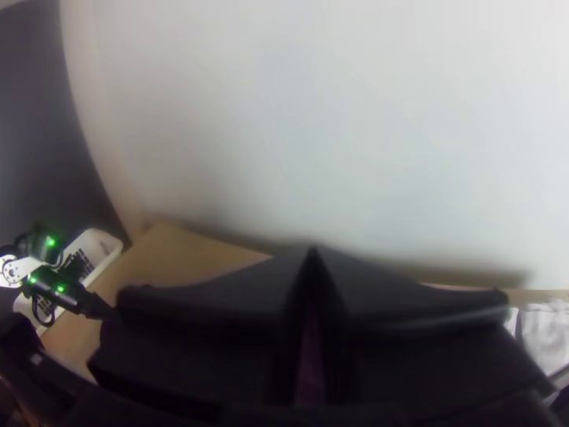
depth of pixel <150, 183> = 104 cm
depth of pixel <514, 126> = 33 cm
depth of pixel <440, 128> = 41 cm
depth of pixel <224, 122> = 65 cm
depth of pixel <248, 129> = 63 cm
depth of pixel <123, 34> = 66 cm
